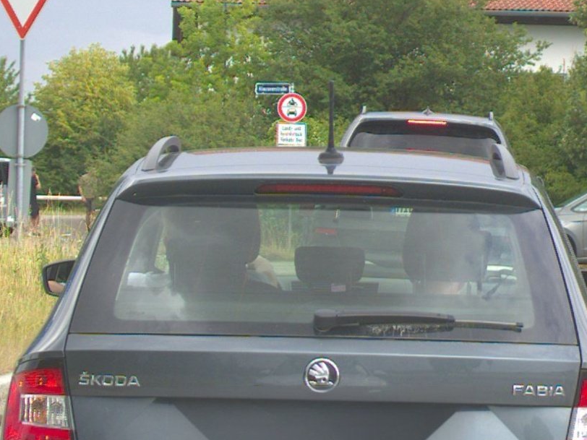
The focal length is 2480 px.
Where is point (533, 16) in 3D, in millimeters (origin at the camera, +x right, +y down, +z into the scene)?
(6528, -5505, 67079)

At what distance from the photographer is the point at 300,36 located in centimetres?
5774

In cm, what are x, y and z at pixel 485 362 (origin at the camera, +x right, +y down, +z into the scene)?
(43, 31, 551)

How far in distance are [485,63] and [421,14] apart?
2359mm

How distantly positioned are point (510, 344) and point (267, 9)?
186 ft

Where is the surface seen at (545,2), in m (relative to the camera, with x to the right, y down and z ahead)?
(6.80, -5.83, 66.54)

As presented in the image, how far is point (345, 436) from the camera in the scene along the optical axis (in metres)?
5.48

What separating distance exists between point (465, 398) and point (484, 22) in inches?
2043

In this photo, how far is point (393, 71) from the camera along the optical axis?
57228mm

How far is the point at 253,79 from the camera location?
6137 centimetres

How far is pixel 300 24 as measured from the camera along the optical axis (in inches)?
2290

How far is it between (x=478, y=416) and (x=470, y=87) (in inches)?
2080

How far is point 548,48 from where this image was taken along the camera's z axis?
2642 inches

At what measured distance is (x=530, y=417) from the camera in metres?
5.47

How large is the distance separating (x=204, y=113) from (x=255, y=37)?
6.00m

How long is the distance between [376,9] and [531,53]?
3.95 metres

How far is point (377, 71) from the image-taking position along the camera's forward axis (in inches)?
2271

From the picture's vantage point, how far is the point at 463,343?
5515 millimetres
